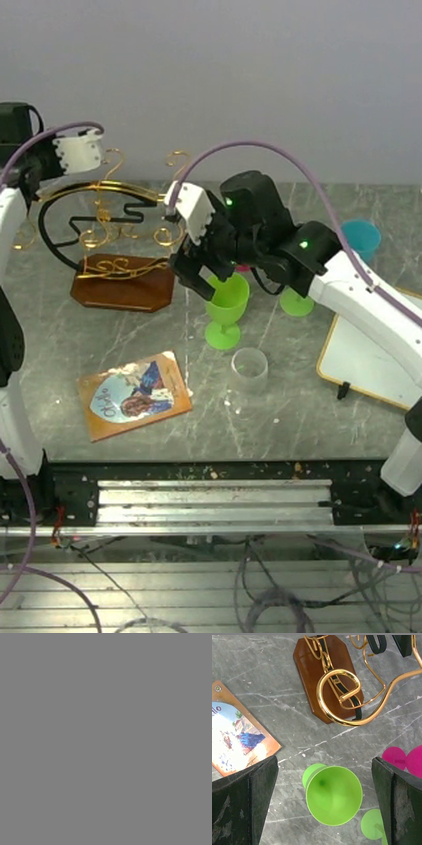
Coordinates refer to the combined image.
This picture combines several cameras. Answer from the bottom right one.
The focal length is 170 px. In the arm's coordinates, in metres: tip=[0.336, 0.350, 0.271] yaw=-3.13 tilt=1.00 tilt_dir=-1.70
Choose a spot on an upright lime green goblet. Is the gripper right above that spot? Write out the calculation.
Upright lime green goblet: pixel (332, 794)
Going straight down, the gripper lands at: (306, 756)
Error right in the image ≈ 0.044 m
Error up in the image ≈ -0.072 m
Image right, in the arm's axes = (cos(yaw), sin(yaw)) = (cos(-3.13), sin(-3.13)) = (-1.000, -0.012)
Image up, in the arm's axes = (-sin(yaw), cos(yaw)) = (0.012, -1.000)
Move = error right × image right + error up × image up = 0.044 × (-1.000, -0.012) + (-0.072) × (0.012, -1.000) = (-0.045, 0.071) m
Goal = tip + move = (0.336, 0.350) + (-0.045, 0.071) = (0.291, 0.421) m
Distance to move = √((-0.045)² + 0.071²) = 0.084 m
Lined up (within 0.02 m)? 0.084 ≥ 0.02, so no
